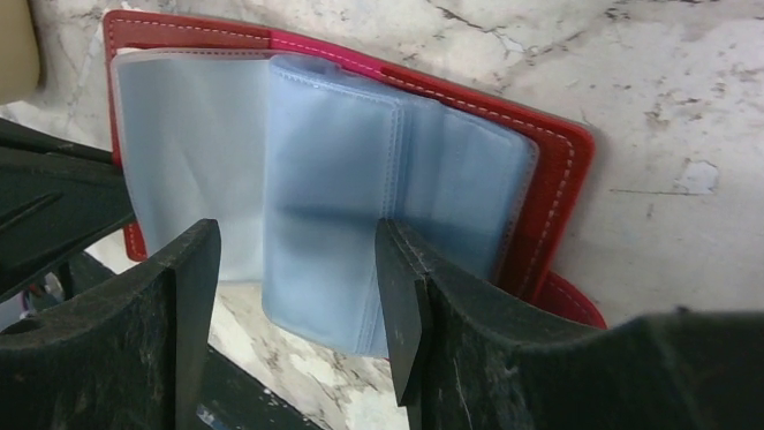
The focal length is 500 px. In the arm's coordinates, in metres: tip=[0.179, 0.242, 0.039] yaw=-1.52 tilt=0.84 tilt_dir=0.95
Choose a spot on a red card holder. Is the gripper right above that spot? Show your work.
Red card holder: at (136, 30)
Spot straight below the gripper: (312, 220)
Error right in the image ≈ -0.063 m
Error up in the image ≈ 0.053 m
Image right, in the arm's axes = (cos(yaw), sin(yaw)) = (cos(-1.52), sin(-1.52)) = (0.051, -0.999)
Image up, in the arm's axes = (-sin(yaw), cos(yaw)) = (0.999, 0.051)
Move = error right × image right + error up × image up = -0.063 × (0.051, -0.999) + 0.053 × (0.999, 0.051) = (0.050, 0.066) m
Target = tip + move = (0.179, 0.242) + (0.050, 0.066) = (0.229, 0.308) m
Length of the move = √(0.050² + 0.066²) = 0.083 m
Lined up (within 0.02 m)? 0.083 ≥ 0.02, so no
